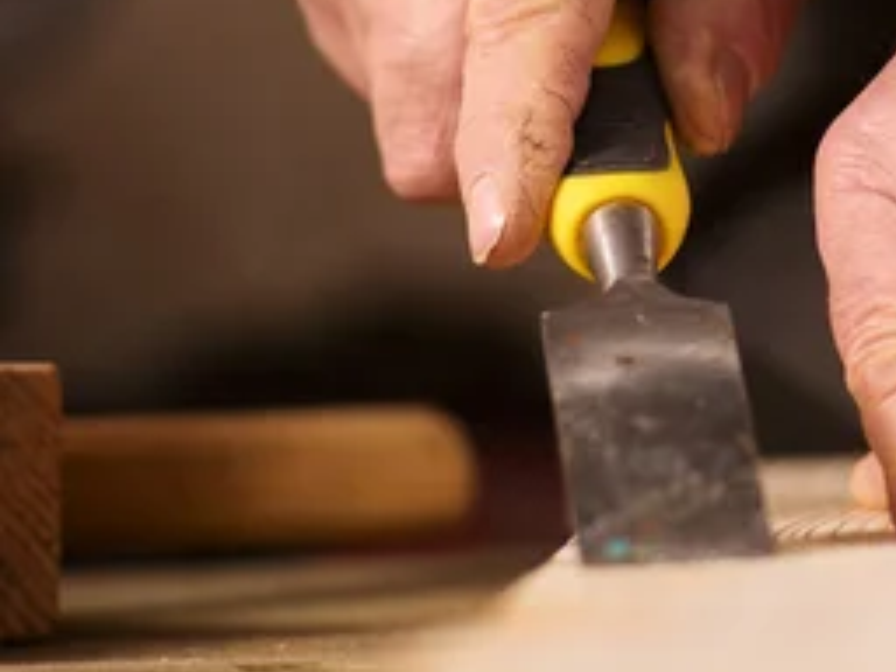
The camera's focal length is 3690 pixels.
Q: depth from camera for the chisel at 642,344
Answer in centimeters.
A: 73.5 centimetres
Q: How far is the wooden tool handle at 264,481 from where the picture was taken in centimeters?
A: 96.6 centimetres
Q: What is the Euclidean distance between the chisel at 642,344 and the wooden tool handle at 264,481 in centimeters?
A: 25.9 centimetres
